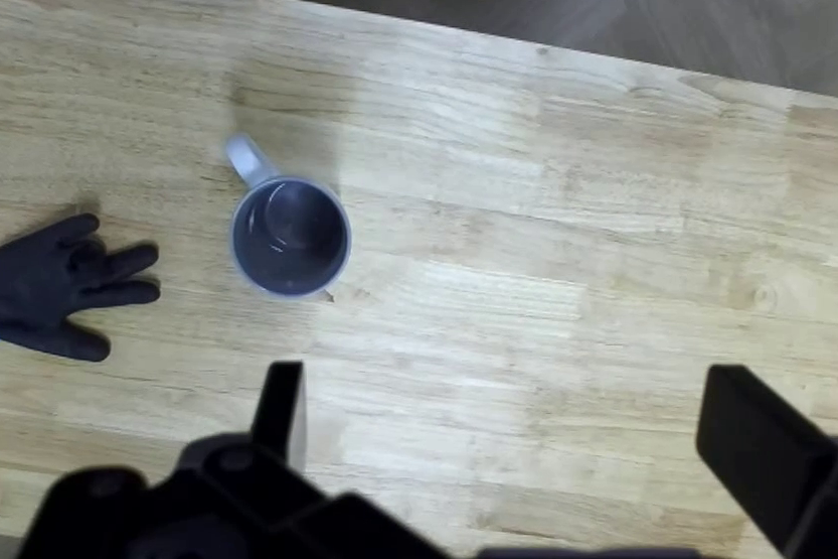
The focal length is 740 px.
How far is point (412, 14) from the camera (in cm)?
124.6
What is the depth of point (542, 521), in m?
0.71
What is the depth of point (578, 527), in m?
0.72
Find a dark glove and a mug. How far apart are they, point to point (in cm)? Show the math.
Dark glove: at (43, 288), depth ~ 61.5 cm
Mug: at (290, 234), depth ~ 61.2 cm
Difference in the image plane ~ 21.1 cm
Depth difference = 61.5 - 61.2 = 0.3 cm
Total distance = sqrt(difference in the image plane**2 + depth difference**2) = sqrt(21.1**2 + 0.3**2) = 21.1 cm
